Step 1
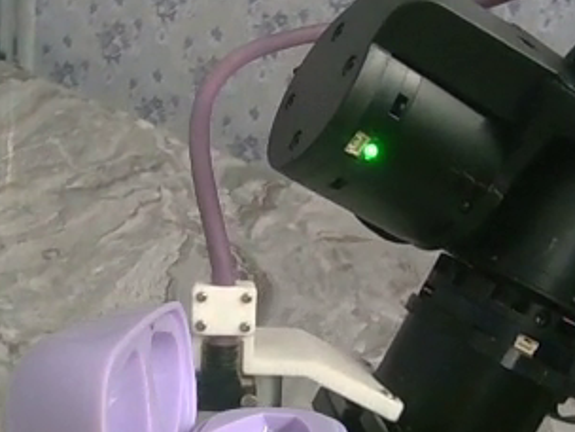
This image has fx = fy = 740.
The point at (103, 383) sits 6 cm from the camera.
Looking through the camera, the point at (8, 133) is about 64 cm away.
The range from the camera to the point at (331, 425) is 8 cm.
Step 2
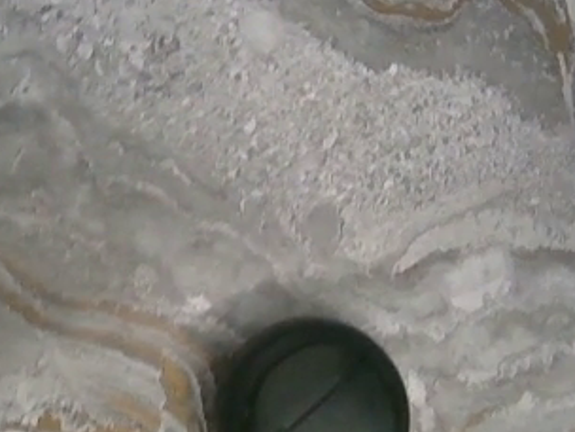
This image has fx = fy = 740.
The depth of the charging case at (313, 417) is 17 cm.
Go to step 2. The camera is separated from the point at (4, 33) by 18 cm.
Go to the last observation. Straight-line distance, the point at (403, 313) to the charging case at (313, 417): 5 cm.
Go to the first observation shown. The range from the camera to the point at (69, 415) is 6 cm.
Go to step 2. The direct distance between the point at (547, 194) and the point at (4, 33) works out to 16 cm.
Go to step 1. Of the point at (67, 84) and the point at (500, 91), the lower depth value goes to the point at (500, 91).
